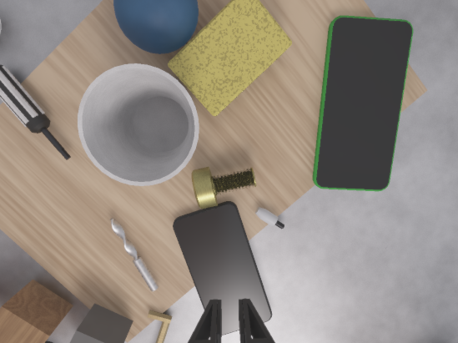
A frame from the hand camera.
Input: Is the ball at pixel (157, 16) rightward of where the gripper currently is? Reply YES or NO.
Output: NO
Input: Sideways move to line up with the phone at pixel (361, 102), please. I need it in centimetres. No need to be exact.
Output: 13 to the right
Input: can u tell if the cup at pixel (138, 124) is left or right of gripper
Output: left
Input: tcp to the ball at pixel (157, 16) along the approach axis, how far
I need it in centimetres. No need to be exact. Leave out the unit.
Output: 15
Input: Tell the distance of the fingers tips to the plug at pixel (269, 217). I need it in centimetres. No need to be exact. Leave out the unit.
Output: 20
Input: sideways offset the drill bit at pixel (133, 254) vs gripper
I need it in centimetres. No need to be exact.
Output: 10 to the left
